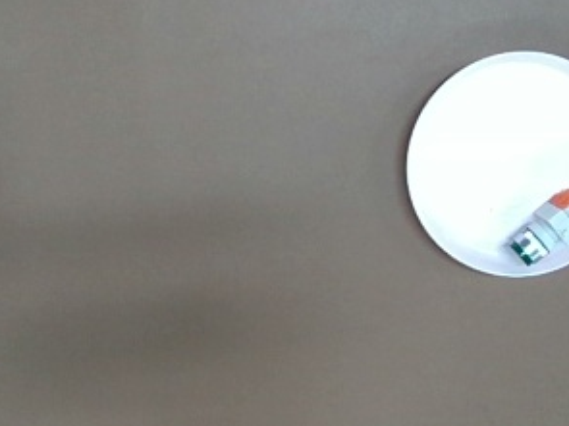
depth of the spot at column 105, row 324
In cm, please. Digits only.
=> 65.1
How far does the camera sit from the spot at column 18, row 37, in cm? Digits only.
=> 61.0
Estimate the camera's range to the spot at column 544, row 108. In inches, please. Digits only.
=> 24.2
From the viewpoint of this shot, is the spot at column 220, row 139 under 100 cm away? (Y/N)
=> Y
